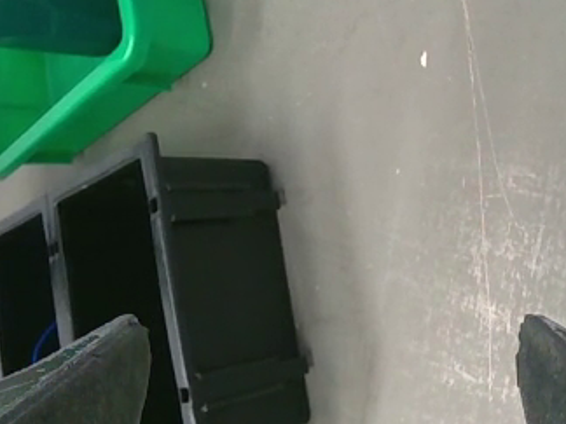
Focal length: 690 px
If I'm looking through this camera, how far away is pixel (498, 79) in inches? Looking through the camera, pixel (498, 79) is about 10.9 inches away.
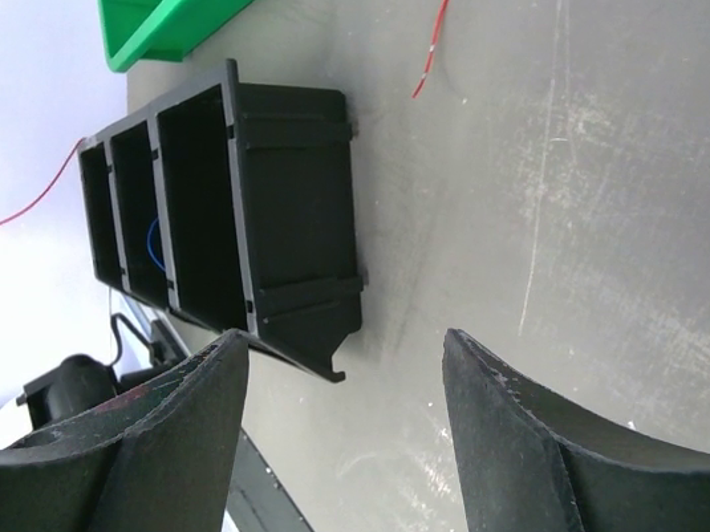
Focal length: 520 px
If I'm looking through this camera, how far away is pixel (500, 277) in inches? Looking through the camera, pixel (500, 277) is about 9.4 inches away.
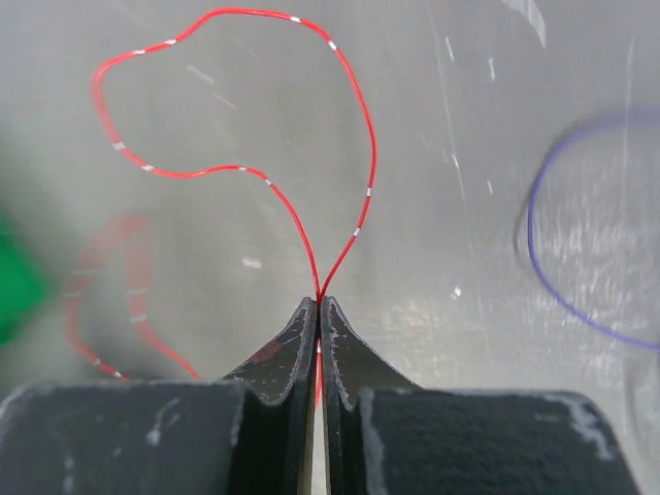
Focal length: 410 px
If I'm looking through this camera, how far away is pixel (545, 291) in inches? Looking through the camera, pixel (545, 291) is about 7.7 inches away.
